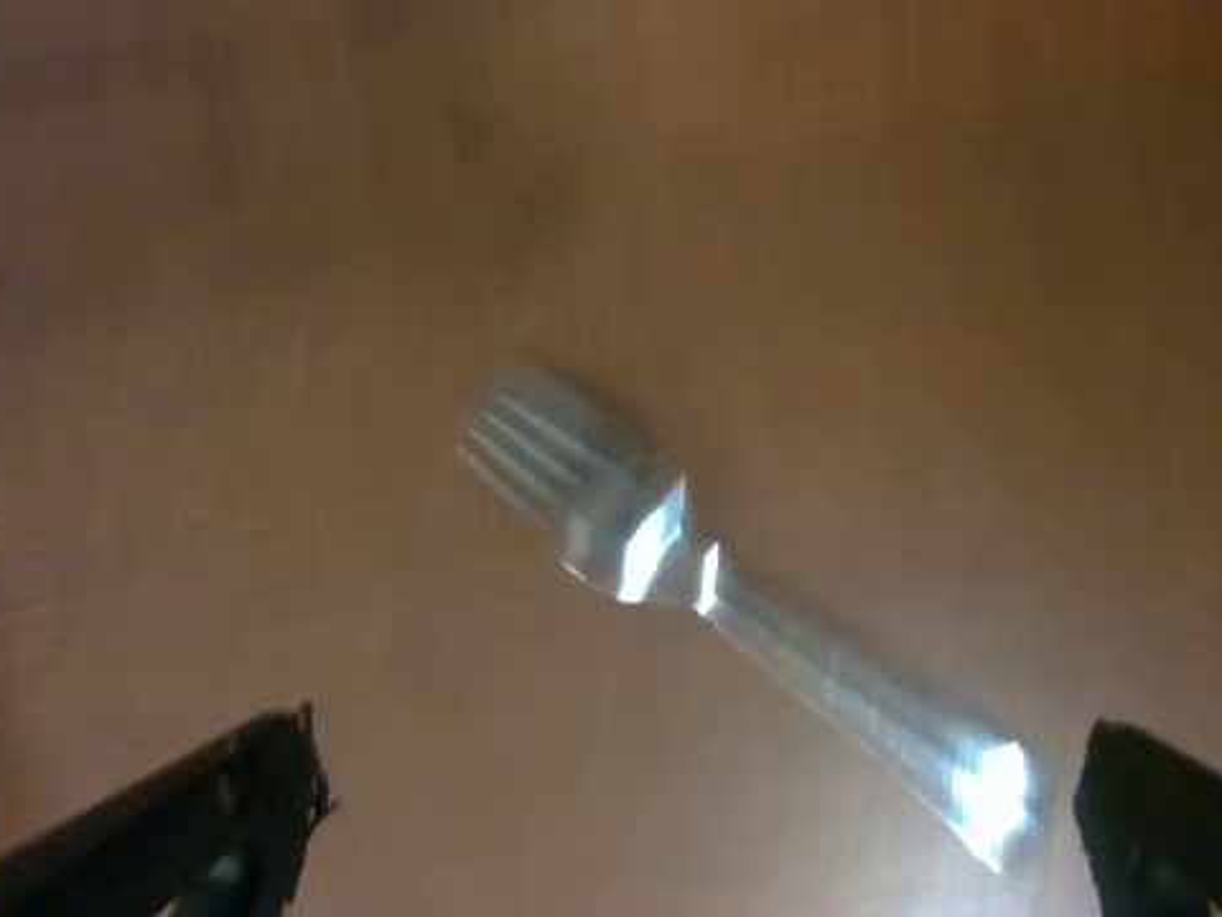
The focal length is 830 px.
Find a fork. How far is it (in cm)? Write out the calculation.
Position in the image: (558, 457)
Edges: (483, 405), (1028, 844)
Apparent size = √((1028 - 483)² + (844 - 405)²) = 700 px
Real size ≈ 18.8 cm
Distance from the camera = focal length × real size / apparent size = 830 × 18.8 / 700 = 22.3 cm
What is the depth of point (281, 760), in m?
0.09
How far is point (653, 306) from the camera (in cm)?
21.3
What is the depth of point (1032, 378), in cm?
22.2
